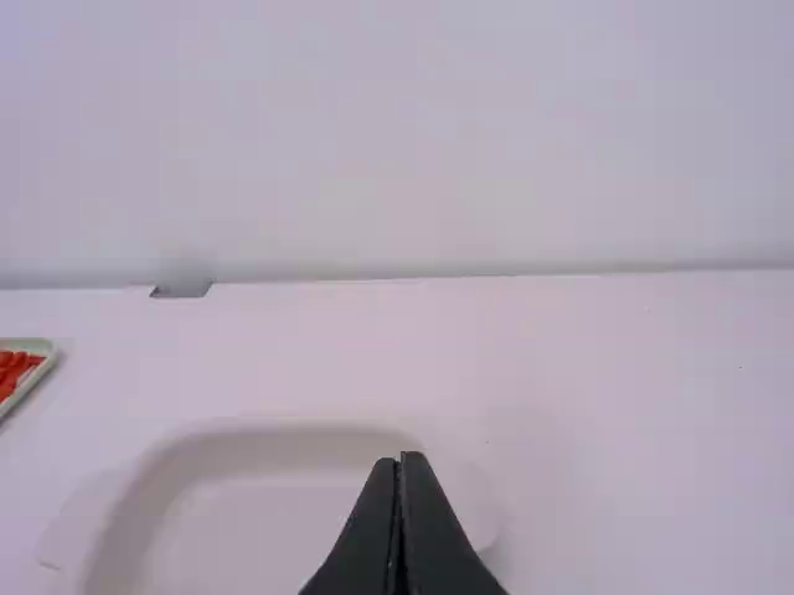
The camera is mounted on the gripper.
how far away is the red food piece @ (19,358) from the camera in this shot Estimated at 438 mm.
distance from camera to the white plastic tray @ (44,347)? That's 461 mm.
